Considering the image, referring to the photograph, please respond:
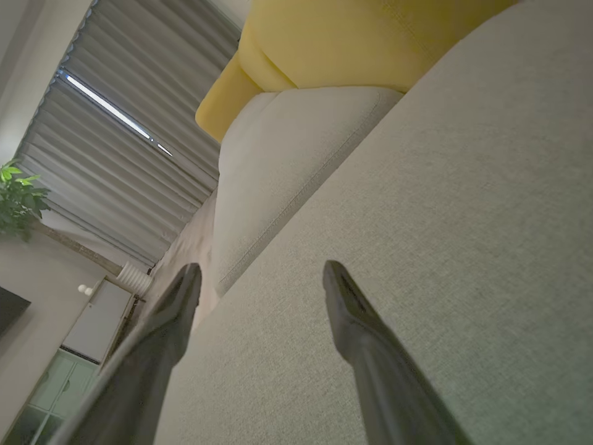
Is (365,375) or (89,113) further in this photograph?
(89,113)

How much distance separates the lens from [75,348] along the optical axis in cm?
198.2

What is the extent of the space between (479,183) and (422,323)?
0.11 m

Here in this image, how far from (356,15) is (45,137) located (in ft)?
12.77

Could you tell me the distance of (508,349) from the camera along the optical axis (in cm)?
15.1

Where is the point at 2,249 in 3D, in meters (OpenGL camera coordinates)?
(-2.761, -0.237, -2.494)

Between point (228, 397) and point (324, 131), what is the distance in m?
0.51

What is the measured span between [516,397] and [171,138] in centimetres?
372.1

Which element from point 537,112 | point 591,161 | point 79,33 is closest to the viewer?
point 591,161

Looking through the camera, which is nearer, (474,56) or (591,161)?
(591,161)

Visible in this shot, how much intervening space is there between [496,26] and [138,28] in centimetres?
357.3

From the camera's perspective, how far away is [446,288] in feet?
0.63

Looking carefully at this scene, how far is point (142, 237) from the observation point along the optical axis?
370.3cm

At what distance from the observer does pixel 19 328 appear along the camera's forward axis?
209.2 cm

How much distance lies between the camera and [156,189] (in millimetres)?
3546

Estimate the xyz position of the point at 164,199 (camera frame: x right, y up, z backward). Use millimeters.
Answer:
(-1620, 288, -3600)

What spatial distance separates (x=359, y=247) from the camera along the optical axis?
0.27 meters

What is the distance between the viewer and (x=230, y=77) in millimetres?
2502

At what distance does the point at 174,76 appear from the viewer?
3.17 meters

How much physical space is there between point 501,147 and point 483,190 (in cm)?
3.8

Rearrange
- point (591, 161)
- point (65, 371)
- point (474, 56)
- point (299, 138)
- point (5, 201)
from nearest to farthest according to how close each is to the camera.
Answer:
point (591, 161)
point (474, 56)
point (299, 138)
point (65, 371)
point (5, 201)

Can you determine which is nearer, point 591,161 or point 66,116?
point 591,161

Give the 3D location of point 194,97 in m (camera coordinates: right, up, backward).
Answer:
(-1.102, 1.347, -3.277)
